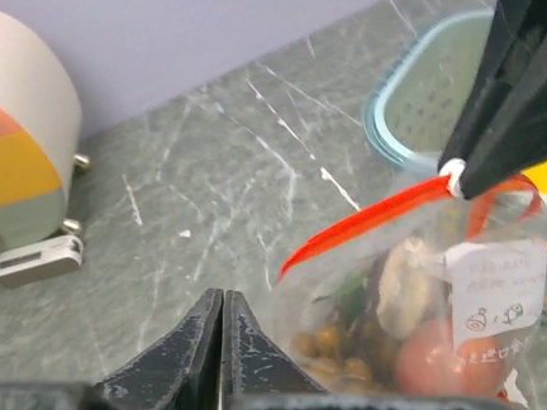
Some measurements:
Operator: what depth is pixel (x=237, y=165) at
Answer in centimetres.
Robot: approximately 63.3 centimetres
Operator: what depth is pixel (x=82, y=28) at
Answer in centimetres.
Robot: approximately 64.6 centimetres
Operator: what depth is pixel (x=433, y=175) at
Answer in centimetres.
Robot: approximately 33.5 centimetres
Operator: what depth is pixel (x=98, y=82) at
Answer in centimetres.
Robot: approximately 70.1 centimetres
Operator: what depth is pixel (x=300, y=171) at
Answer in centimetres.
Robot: approximately 60.2 centimetres
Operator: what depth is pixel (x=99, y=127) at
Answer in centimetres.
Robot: approximately 74.4 centimetres
